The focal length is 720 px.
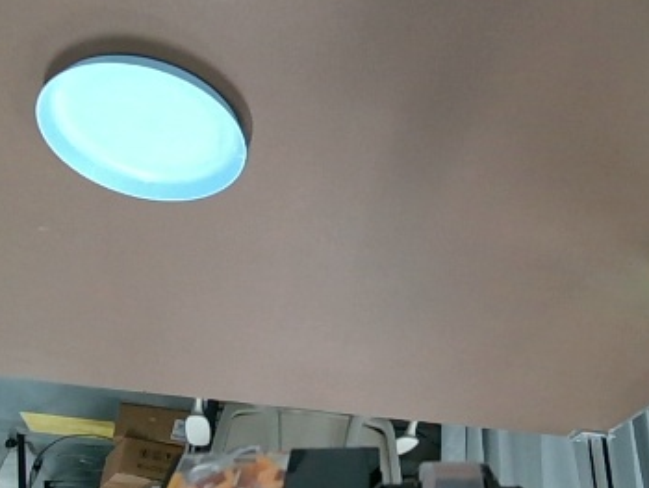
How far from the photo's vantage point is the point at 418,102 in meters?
0.633

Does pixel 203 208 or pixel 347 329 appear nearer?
pixel 203 208

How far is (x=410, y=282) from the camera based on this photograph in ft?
2.946

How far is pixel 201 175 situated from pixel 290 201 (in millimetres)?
97

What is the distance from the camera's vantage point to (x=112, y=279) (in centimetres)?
94.6

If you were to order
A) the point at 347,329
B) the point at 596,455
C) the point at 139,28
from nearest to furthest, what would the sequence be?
the point at 139,28 → the point at 347,329 → the point at 596,455

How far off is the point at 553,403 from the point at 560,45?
2.665 feet

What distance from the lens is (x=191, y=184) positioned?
2.441ft

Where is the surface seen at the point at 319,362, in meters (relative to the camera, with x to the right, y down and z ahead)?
(-0.006, 0.186, 1.126)

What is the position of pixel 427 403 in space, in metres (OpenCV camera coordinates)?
(0.182, 0.281, 1.251)

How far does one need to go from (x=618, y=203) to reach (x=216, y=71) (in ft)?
1.398

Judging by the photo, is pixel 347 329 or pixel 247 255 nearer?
pixel 247 255

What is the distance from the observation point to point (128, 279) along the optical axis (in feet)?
3.092

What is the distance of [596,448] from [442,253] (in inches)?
31.41

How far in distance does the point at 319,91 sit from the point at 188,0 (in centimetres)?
13.4

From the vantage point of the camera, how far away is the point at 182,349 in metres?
1.117

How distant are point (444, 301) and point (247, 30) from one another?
48.3 centimetres

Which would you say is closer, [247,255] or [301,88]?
[301,88]

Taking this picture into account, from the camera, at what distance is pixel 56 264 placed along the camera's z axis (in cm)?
92.2

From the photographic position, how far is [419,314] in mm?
970

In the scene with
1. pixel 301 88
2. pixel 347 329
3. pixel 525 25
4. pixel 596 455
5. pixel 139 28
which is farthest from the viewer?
pixel 596 455

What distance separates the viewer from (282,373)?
1.173 m

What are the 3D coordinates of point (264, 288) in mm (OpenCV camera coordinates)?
(-77, 58, 937)
